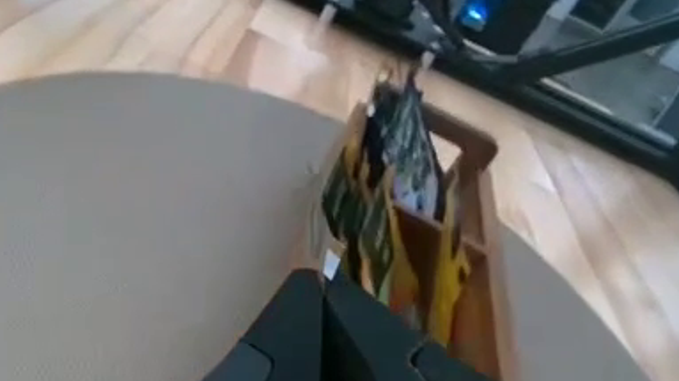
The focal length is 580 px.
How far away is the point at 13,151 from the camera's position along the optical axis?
225 millimetres

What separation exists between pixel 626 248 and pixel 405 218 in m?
0.300

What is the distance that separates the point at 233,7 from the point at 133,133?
0.799 feet

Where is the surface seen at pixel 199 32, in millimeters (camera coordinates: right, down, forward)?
(-103, -115, 411)

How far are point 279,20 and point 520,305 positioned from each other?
12.74 inches

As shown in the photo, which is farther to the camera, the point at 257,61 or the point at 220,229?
the point at 257,61

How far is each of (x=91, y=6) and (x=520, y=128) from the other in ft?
1.311

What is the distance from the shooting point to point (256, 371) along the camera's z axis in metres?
0.066

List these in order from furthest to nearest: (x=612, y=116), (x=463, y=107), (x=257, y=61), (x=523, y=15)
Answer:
1. (x=523, y=15)
2. (x=612, y=116)
3. (x=463, y=107)
4. (x=257, y=61)

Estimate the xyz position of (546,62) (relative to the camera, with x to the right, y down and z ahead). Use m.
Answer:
(0.202, -0.126, 0.597)

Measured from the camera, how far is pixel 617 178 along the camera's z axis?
58.9 cm

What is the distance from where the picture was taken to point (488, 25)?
4123 mm

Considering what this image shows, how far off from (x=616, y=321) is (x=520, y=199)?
0.111 meters

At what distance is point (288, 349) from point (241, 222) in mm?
193

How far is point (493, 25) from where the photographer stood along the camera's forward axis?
4117mm

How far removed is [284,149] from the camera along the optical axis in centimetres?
33.0

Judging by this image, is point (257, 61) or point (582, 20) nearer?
point (257, 61)

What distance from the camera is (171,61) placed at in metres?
0.355

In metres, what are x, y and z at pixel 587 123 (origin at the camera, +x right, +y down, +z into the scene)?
(0.256, -0.070, 0.635)

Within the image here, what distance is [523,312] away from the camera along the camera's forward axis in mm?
311

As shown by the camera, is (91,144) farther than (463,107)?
No

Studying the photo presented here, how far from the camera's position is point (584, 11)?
4.321 meters

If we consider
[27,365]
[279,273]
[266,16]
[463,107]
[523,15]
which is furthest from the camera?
[523,15]
